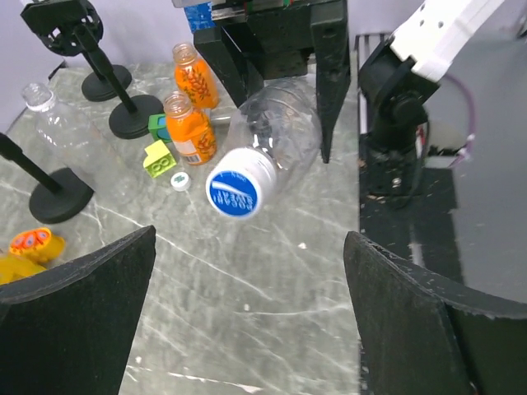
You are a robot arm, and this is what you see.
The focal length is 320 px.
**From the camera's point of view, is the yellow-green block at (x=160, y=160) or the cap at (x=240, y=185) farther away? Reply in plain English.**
Checking the cap at (x=240, y=185) against the yellow-green block at (x=160, y=160), the farther from the camera turns out to be the yellow-green block.

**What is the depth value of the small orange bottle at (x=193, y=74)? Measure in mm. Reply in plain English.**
The depth of the small orange bottle at (x=193, y=74) is 547 mm.

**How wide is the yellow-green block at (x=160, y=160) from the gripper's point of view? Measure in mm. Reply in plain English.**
The yellow-green block at (x=160, y=160) is roughly 47 mm across.

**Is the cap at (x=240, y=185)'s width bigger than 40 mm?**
no

